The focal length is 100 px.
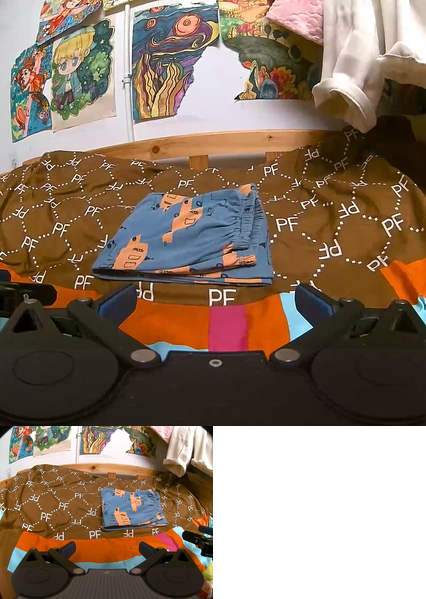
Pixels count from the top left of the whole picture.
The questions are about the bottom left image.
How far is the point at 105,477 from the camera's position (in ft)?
1.753

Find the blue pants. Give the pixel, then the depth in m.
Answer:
(131,509), 0.308 m

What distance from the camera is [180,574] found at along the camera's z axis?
0.044m

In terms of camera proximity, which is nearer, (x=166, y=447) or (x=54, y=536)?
(x=54, y=536)

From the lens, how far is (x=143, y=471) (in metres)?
0.545

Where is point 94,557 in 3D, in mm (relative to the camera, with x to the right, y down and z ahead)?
(-29, 90, 213)

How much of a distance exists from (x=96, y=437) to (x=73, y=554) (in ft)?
2.020

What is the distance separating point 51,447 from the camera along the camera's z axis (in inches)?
16.23

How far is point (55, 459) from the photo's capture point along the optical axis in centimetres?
46.1

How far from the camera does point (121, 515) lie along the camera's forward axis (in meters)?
0.291

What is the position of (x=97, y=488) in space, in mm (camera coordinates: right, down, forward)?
(-44, -140, 443)

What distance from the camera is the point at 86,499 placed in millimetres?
338

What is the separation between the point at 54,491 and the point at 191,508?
587mm

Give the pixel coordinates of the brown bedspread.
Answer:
[53, 500]

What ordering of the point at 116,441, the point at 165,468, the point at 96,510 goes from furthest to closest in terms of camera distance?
the point at 165,468, the point at 116,441, the point at 96,510

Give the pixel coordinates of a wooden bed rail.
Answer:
[106,468]

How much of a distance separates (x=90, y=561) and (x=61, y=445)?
62.3cm

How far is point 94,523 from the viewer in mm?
295

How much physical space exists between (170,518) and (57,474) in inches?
20.13

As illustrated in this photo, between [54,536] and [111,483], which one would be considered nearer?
[54,536]
